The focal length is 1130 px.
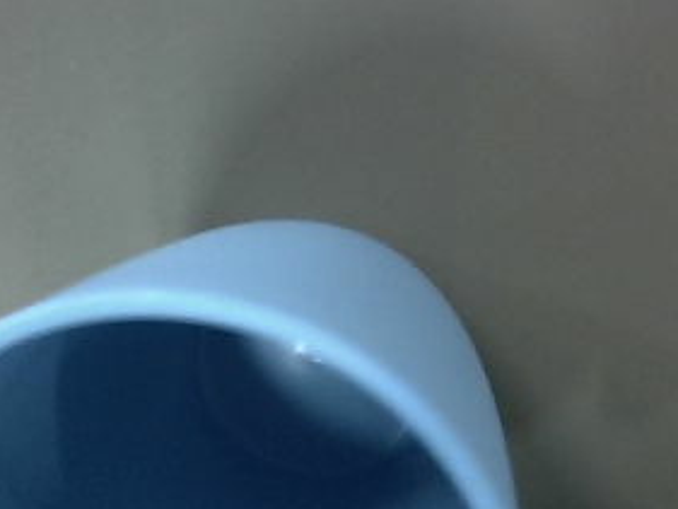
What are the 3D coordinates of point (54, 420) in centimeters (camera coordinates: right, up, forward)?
(-4.3, -2.5, 17.0)

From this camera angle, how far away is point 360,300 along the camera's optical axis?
0.480 feet

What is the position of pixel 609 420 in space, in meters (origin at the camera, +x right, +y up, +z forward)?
(0.053, -0.033, 0.219)

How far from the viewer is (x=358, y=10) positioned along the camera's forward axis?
210 millimetres

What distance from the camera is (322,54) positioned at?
213 millimetres

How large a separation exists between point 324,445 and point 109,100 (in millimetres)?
79

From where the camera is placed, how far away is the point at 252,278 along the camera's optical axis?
0.13 metres

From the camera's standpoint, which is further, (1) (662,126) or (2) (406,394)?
(1) (662,126)

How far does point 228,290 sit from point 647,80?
11.3 cm

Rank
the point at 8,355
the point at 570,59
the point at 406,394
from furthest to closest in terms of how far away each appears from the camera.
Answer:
the point at 570,59, the point at 8,355, the point at 406,394

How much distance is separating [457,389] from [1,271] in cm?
12.0

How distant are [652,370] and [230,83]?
9.7 cm

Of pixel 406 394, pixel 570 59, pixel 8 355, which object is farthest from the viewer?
pixel 570 59

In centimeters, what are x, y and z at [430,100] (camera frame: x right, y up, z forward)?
(1.7, 2.8, 21.2)

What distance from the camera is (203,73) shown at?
0.22 meters

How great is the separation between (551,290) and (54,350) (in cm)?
9.6

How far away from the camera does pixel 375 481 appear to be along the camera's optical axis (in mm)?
220

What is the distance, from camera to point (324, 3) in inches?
8.31

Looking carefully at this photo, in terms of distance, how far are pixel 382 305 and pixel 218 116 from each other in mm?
79

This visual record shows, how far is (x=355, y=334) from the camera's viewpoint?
12.3 centimetres

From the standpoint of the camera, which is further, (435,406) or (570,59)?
(570,59)

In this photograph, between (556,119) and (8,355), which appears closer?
(8,355)

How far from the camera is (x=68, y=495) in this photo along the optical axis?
0.570 ft
